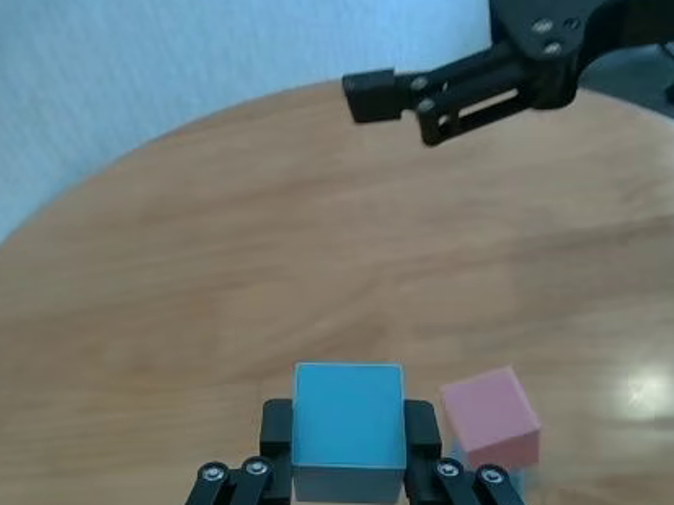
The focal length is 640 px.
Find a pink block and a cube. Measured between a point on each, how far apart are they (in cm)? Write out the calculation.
Pink block: pixel (490, 415), depth ≈ 24.8 cm
Cube: pixel (350, 404), depth ≈ 17.0 cm
Offset across the image ≈ 6.4 cm
Depth offset = 24.8 - 17.0 = 7.8 cm
Total distance = sqrt(offset across the image^2 + depth offset^2) = sqrt(6.4^2 + 7.8^2) = 10.1 cm
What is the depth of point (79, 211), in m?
0.528
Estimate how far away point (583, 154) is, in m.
0.423
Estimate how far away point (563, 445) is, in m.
0.293
